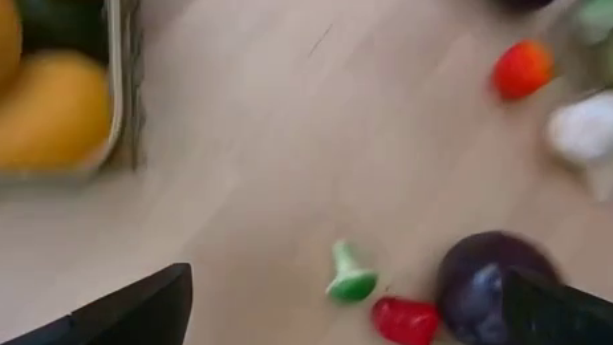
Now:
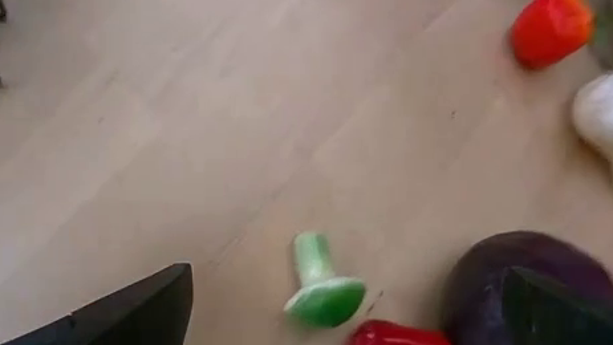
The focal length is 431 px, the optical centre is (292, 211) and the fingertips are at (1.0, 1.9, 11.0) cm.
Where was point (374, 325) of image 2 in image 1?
[386, 300]
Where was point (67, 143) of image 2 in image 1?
[186, 194]
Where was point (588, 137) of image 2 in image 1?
[555, 153]
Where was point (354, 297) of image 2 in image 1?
[369, 282]
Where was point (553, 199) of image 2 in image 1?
[533, 200]
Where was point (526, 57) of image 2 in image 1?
[504, 93]
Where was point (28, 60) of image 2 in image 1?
[162, 143]
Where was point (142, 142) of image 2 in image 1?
[231, 188]
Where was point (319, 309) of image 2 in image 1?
[346, 291]
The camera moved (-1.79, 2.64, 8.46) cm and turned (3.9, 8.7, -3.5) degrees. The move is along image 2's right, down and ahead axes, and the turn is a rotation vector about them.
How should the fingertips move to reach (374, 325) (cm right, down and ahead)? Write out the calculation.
Match in image 1: (386, 300)
Lens distortion: small
Corrected for the turn = (386, 300) rotated by (-3.9, -8.7, 3.5) degrees = (314, 333)
Parallax in x = 314 − 374 = -60 px
Pixels from centre = 314 − 292 = 22 px
Depth = (focal length × move right − pixels from centre × move ahead) ÷ parallax = (431 × (-1.79) − 22 × 8.46) ÷ (-60) = (-771.49 − 186.12) ÷ (-60) = -957.61 ÷ (-60) = 16.0 cm
Right of the camera = (x − centre x) × depth ÷ focal length = (374 − 292) × 16.0 ÷ 431 = 3.0 cm
Down from the camera = (y − centre y) × depth ÷ focal length = (325 − 211) × 16.0 ÷ 431 = 4.2 cm
From the fingertips = (right, down, depth) − fingertips = (3.0, 4.2, 16.0) − (1.0, 1.9, 11.0) = (2.0, 2.3, 5.0) cm
Is that point where the fingertips would close? no
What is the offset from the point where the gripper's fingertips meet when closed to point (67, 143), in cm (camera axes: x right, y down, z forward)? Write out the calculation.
Match in image 1: (186, 194)
Lens distortion: small
Corrected for the turn = (186, 194) rotated by (-3.9, -8.7, 3.5) degrees = (114, 214)
Parallax in y = 214 − 143 = 71 px
Pixels from centre = 214 − 211 = 3 px
Depth = (focal length × move down − pixels from centre × move ahead) ÷ parallax = (431 × 2.64 − 3 × 8.46) ÷ 71 = (1137.84 − 25.38) ÷ 71 = 1112.46 ÷ 71 = 15.7 cm
Right of the camera = (x − centre x) × depth ÷ focal length = (67 − 292) × 15.7 ÷ 431 = -8.2 cm
Down from the camera = (y − centre y) × depth ÷ focal length = (143 − 211) × 15.7 ÷ 431 = -2.5 cm
From the fingertips = (right, down, depth) − fingertips = (-8.2, -2.5, 15.7) − (1.0, 1.9, 11.0) = (-9.2, -4.4, 4.7) cm
Is that point where the fingertips would close? no
